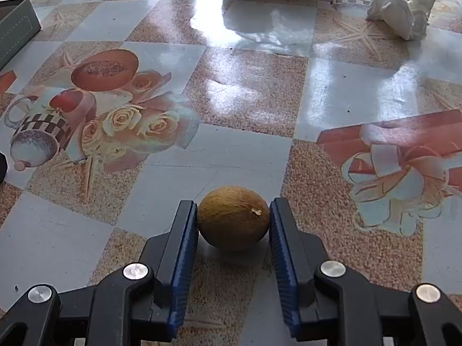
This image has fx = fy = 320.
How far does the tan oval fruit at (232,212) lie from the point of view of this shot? 11 centimetres
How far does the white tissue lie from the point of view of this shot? 17 centimetres
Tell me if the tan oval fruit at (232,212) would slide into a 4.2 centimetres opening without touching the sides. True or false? True
